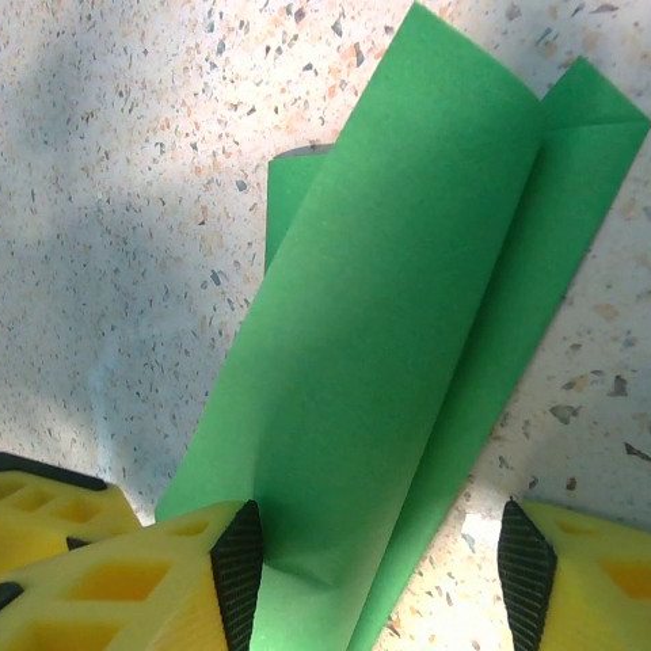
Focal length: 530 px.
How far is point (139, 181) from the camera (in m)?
0.165
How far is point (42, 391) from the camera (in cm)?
24.2
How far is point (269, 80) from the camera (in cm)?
12.2
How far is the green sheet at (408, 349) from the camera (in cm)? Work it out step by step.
Real size ≈ 4.6 cm
Opposite edges: (266, 275), (505, 399)
Apparent size = √((505 - 266)² + (399 - 275)²) = 269 px
Depth = focal length × real size / apparent size = 530 × 4.6 / 269 = 9.1 cm
